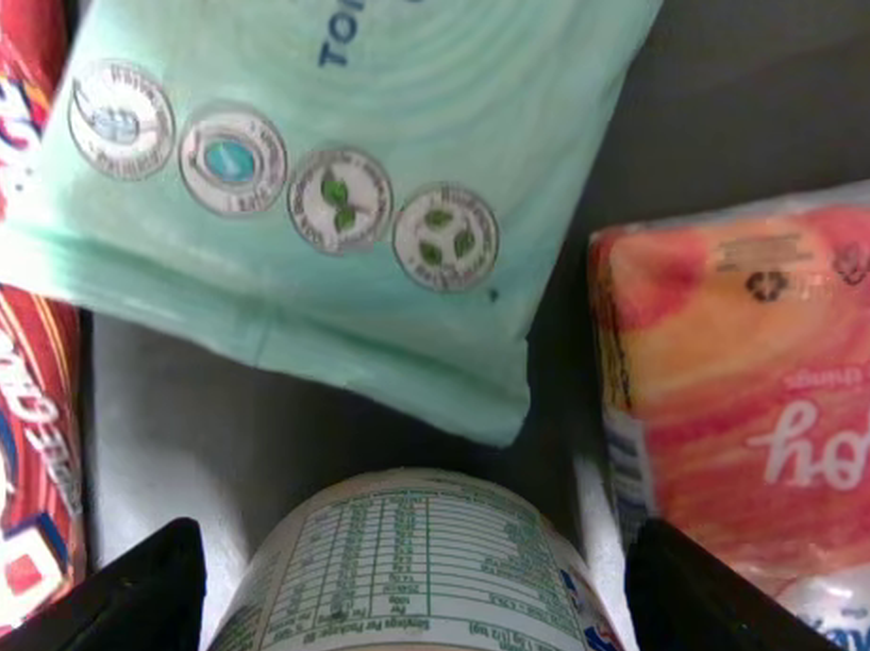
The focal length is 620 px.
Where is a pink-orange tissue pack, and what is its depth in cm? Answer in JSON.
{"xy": [804, 310], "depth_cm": 7.8}
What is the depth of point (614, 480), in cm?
9.7
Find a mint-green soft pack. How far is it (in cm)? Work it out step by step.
Pixel: (301, 199)
Edge pixels: (72, 59), (569, 221)
Size in the image = √((569 − 72)² + (221 − 59)²) = 523 px
Real size ≈ 7.0 cm
Distance = focal length × real size / size in the image = 620 × 7.0 / 523 = 8.3 cm
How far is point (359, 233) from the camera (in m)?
0.085
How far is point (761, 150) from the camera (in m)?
0.097
